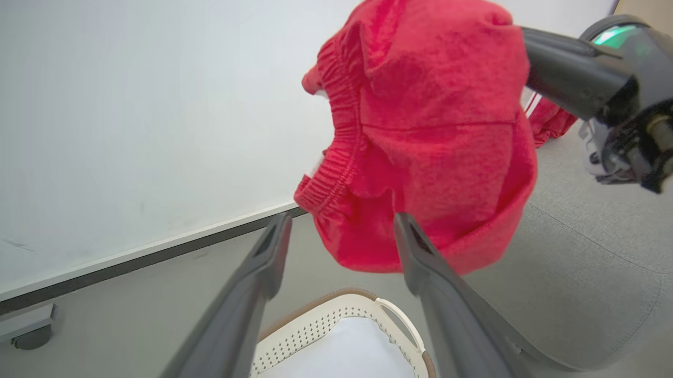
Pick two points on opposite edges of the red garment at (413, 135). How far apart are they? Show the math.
Physical size ≈ 9.3 cm
Opposite edges: (334, 133), (531, 138)
Size in pixels = √((531 − 334)² + (138 − 133)²) = 197 px
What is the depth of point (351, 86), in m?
0.129
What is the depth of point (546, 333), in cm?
42.9
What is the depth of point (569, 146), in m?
0.505
